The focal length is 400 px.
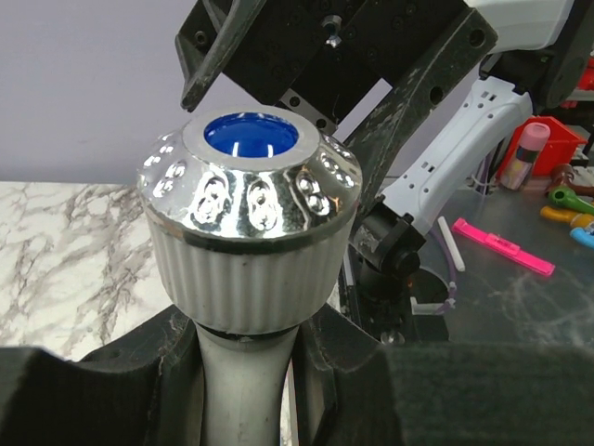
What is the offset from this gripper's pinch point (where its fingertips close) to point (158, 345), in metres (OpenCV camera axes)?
(-0.013, 0.004, -0.070)

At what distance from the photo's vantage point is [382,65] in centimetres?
20.5

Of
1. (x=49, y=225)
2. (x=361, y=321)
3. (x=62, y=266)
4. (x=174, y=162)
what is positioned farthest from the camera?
(x=49, y=225)

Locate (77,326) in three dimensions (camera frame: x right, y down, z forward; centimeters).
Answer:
(-29.8, 14.0, 52.4)

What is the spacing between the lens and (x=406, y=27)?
197 millimetres

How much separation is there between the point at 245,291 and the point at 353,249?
58.1 centimetres

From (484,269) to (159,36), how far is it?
2.123 feet

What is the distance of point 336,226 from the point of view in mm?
62

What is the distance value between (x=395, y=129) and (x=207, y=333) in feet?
0.439

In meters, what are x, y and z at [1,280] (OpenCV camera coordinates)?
(-0.448, 0.086, 0.578)

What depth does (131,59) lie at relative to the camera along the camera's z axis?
2.220ft

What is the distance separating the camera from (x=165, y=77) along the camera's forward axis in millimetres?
700

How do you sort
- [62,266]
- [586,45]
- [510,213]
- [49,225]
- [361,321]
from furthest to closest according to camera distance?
[510,213], [49,225], [62,266], [361,321], [586,45]

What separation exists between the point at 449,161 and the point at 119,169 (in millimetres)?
641

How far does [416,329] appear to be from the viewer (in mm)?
543

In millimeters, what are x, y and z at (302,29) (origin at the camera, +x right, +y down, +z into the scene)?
(2, -93, 194)

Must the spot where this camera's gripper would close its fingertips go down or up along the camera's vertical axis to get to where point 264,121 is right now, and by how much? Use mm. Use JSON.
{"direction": "up", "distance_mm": 38}

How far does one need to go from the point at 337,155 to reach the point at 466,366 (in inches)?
1.59

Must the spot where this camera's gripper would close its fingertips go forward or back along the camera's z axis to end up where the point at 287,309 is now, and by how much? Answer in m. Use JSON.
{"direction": "back", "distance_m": 0.081}

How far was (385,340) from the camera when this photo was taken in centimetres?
52.4

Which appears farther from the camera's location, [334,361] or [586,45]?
[586,45]

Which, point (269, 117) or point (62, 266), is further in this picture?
point (62, 266)

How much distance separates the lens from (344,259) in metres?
0.631

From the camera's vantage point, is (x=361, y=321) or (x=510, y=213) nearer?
(x=361, y=321)

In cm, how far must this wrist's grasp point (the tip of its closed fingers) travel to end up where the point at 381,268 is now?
36.6

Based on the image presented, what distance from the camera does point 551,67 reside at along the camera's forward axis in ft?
1.440
